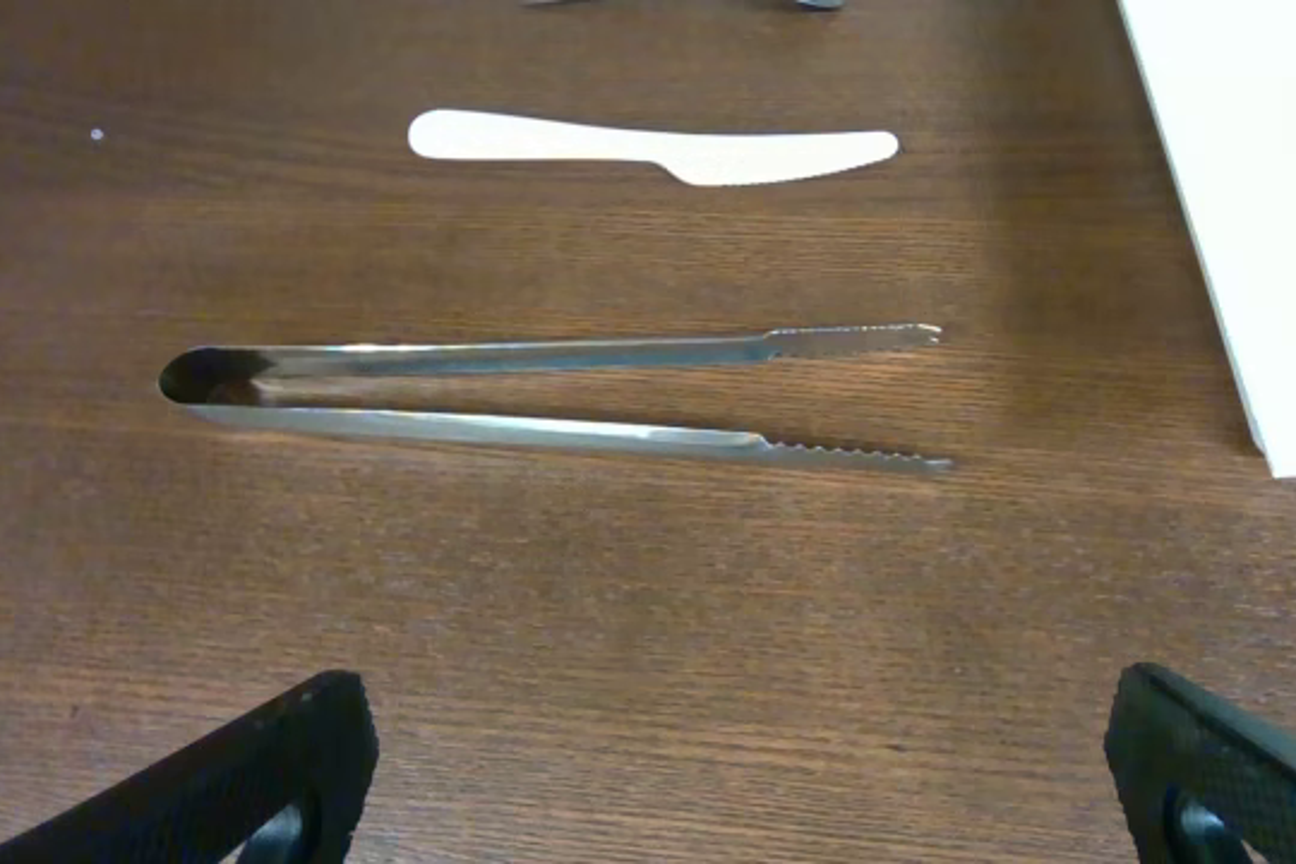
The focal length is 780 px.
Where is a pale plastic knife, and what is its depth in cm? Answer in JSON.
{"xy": [714, 159], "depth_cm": 26.7}
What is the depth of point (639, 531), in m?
0.209
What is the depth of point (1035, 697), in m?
0.181
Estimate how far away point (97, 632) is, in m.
0.212
